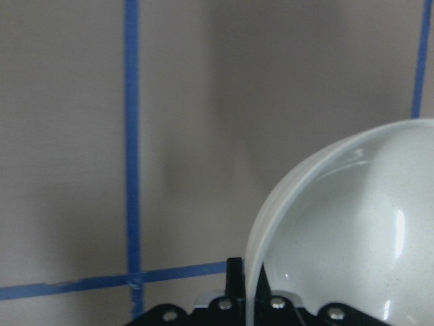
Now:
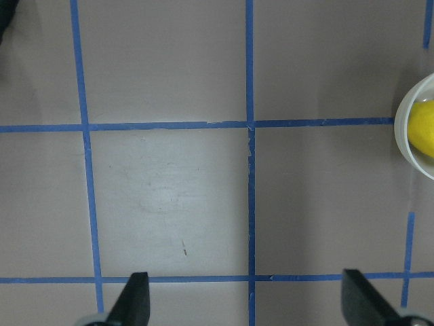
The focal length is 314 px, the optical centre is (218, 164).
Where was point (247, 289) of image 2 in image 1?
out of view
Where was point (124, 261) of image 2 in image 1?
out of view
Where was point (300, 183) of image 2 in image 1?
out of view
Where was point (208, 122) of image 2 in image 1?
[41, 281]
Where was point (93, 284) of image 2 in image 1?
out of view
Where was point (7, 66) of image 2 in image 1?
out of view
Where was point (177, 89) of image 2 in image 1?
out of view
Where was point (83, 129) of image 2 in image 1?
out of view
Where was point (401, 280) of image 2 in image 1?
out of view
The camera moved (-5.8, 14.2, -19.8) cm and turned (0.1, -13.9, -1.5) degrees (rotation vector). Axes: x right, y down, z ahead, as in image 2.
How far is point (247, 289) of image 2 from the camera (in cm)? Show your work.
Same point in image 1: out of view, so can't triangulate
Depth by eye ≈ 49.3 cm
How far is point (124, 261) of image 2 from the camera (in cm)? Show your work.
Same point in image 1: out of view, so can't triangulate
Depth by eye ≈ 48.7 cm
